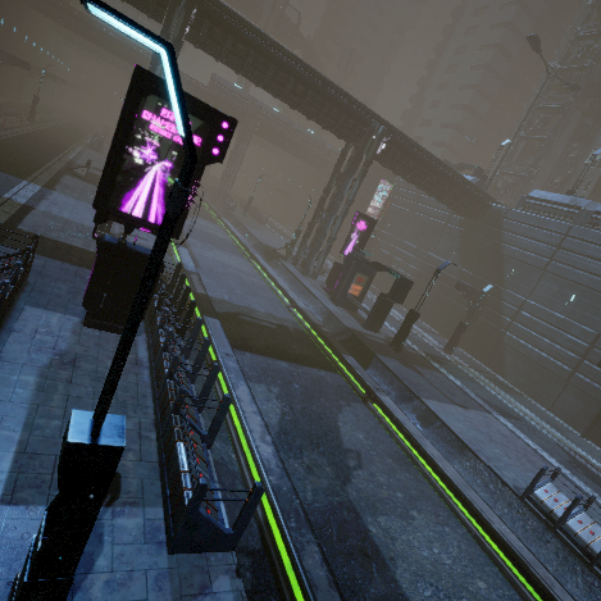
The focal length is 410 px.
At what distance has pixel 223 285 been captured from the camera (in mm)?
23962

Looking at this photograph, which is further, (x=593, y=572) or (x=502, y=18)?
(x=502, y=18)

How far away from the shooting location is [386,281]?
4491 centimetres

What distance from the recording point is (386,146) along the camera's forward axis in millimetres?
29995

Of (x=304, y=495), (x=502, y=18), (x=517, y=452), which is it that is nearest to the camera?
(x=304, y=495)

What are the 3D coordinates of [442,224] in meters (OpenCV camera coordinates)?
(13.98, -7.25, 39.61)

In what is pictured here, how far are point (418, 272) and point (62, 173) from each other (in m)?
30.0

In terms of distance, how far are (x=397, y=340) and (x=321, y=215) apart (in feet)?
45.8

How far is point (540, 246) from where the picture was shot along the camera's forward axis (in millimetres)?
29858

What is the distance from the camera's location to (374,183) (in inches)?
2064

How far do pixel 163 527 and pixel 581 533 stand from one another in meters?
11.4

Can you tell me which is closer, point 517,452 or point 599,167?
point 517,452

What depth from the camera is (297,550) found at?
707 cm

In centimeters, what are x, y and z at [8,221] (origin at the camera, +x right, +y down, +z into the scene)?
(-1007, -267, 1548)

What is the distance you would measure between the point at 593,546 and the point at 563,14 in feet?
265

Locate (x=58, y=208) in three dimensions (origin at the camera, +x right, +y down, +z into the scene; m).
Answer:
(-10.71, -4.01, 19.74)

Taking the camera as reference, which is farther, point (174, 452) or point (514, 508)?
point (514, 508)

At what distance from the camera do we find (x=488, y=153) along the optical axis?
69.5m

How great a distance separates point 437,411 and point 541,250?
66.4 feet

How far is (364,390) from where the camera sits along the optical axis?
1719 centimetres

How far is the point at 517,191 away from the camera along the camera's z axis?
4715cm

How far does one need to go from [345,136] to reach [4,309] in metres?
25.2

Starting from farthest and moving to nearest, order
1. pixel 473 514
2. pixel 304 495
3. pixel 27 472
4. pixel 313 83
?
1. pixel 313 83
2. pixel 473 514
3. pixel 304 495
4. pixel 27 472
